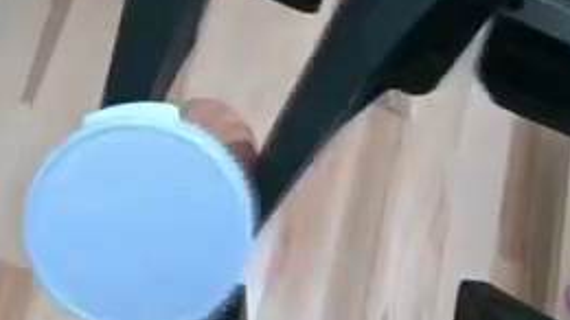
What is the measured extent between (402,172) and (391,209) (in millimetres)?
32

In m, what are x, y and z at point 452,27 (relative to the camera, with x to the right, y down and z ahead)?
(0.037, -0.029, 0.159)

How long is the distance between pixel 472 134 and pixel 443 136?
0.090ft

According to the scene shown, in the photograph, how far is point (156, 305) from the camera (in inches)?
3.36

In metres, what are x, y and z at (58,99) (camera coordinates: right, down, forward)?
(-0.148, -0.039, 0.468)

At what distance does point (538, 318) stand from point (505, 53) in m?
0.113

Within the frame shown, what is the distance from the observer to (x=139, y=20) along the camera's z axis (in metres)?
0.127

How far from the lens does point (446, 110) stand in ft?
1.879

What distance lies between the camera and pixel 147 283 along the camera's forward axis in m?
0.085

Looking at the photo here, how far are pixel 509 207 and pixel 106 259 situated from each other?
0.526 meters

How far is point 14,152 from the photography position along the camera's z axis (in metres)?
0.449

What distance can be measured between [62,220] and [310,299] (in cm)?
41.8

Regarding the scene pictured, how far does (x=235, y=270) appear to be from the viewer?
0.084m

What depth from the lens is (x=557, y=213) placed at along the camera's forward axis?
0.536 m

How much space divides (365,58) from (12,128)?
0.372 m

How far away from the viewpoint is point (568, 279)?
1.680 feet

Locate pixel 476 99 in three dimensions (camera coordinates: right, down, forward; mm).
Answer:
(158, -49, 588)

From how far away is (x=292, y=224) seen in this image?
0.500 meters
